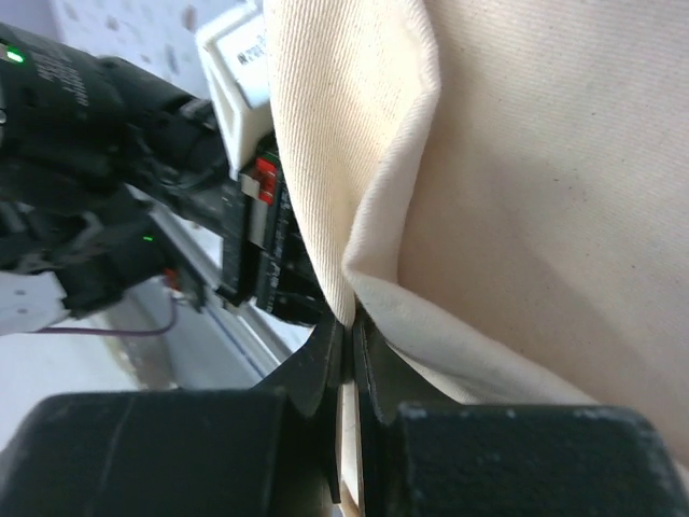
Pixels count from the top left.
Looking at this photo, what's the depth of the point at (506,211)? Give it in millimeters. A rough figure will do. -> 138 millimeters
What's the z-distance of the point at (556,461) from the camera? Give it in millimeters. A rough figure will do. -> 31 millimeters
How much larger is the depth of the point at (213,147) than that of the point at (389,395)? Give it in millimeters. A rough figure will do. -> 112 millimeters
Check whether the distance from the camera to the point at (596,268) exceeds 80 millimeters. (yes/no) -> yes
